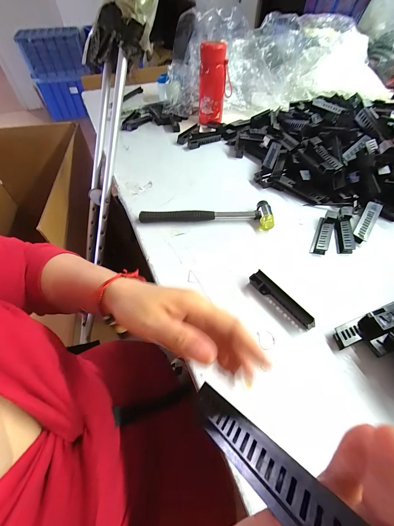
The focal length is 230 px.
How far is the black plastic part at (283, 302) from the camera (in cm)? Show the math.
Edges: (252, 274), (312, 327)
Real size ≈ 10.8 cm
Apparent size = √((312 - 252)² + (327 - 274)²) = 80 px
Depth = focal length · real size / apparent size = 230 · 10.8 / 80 = 31.1 cm
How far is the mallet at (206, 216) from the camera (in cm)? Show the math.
Edges: (138, 215), (273, 215)
Real size ≈ 24.8 cm
Apparent size = 273 - 138 = 135 px
Depth = focal length · real size / apparent size = 230 · 24.8 / 135 = 42.3 cm
